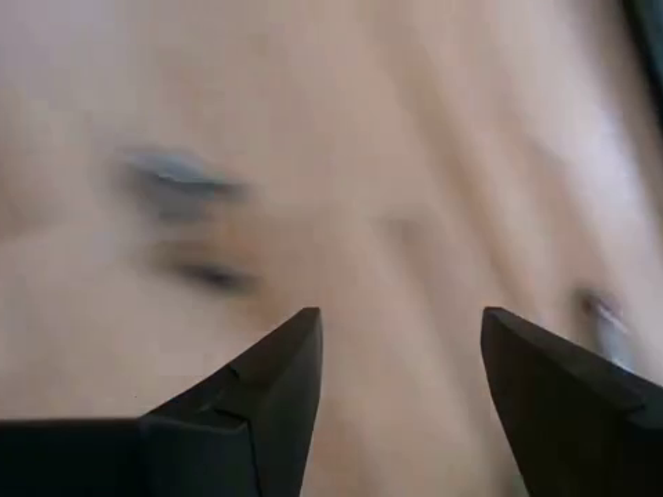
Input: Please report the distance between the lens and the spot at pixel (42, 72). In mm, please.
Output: 205
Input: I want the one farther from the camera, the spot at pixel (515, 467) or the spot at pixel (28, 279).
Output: spot at pixel (515, 467)
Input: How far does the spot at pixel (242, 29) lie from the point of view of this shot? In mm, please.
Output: 219
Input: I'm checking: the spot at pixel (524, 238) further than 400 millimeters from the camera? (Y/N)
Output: N
